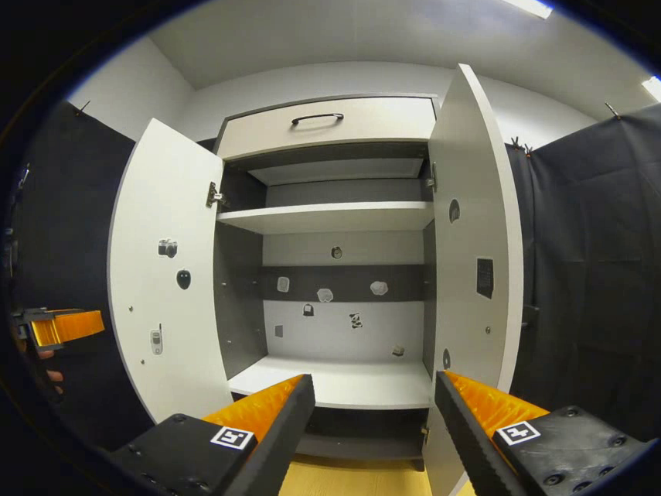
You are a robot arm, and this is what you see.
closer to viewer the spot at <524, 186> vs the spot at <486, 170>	The spot at <486, 170>.
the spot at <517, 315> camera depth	6.8 cm.
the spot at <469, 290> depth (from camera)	11.3 cm.
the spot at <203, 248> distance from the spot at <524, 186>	59.4 cm.
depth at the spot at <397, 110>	21.7 cm.
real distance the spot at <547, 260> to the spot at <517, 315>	45.7 cm.
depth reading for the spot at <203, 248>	22.6 cm.
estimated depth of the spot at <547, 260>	35.1 cm.
